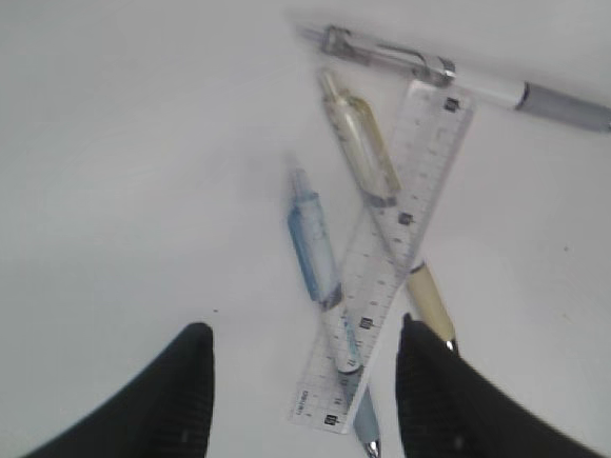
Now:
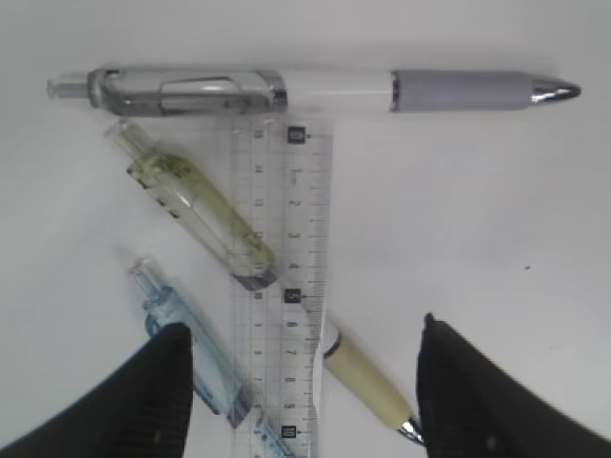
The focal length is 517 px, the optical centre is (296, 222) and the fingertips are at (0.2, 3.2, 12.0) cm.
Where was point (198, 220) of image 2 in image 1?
[360, 147]
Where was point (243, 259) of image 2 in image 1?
[380, 183]
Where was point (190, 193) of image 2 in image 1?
[361, 126]
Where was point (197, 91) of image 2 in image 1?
[397, 57]
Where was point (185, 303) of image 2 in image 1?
[322, 207]
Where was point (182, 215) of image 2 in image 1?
[350, 140]
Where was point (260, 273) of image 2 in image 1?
[387, 196]
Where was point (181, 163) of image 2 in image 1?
[362, 103]
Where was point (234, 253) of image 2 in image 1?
[375, 177]
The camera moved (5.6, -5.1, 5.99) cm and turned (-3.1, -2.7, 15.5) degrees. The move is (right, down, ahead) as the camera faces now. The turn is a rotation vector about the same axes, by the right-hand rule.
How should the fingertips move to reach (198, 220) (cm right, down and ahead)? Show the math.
Same point in image 1: (360, 147)
Lens distortion: small
Without the rotation = (360, 147) rotated by (3.1, 2.7, -15.5) degrees = (359, 100)
Shift in x = 359 - 198 = 161 px
Pixels from centre = 359 - 296 = 63 px
Depth = (focal length · move right - pixels from centre · move ahead) / shift = (517 · 5.6 - 63 · 5.99) / 161 = (2895.2 - 377.37) / 161 = 2517.83 / 161 = 15.6 cm
Right of the camera = (x - centre x) · depth / focal length = (198 - 296) · 15.6 / 517 = -3.0 cm
Down from the camera = (y - centre y) · depth / focal length = (220 - 222) · 15.6 / 517 = -0.1 cm
Offset = (right, down, depth) - fingertips = (-3.0, -0.1, 15.6) - (0.2, 3.2, 12.0) = (-3.2, -3.3, 3.6) cm
Between the fingers? no
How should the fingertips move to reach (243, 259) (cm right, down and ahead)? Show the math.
Same point in image 1: (380, 183)
Lens distortion: small
Without the rotation = (380, 183) rotated by (3.1, 2.7, -15.5) degrees = (388, 130)
Shift in x = 388 - 243 = 145 px
Pixels from centre = 388 - 296 = 92 px
Depth = (focal length · move right - pixels from centre · move ahead) / shift = (517 · 5.6 - 92 · 5.99) / 145 = (2895.2 - 551.08) / 145 = 2344.12 / 145 = 16.2 cm
Right of the camera = (x - centre x) · depth / focal length = (243 - 296) · 16.2 / 517 = -1.7 cm
Down from the camera = (y - centre y) · depth / focal length = (259 - 222) · 16.2 / 517 = 1.2 cm
Offset = (right, down, depth) - fingertips = (-1.7, 1.2, 16.2) - (0.2, 3.2, 12.0) = (-1.9, -2.0, 4.2) cm
Between the fingers? no
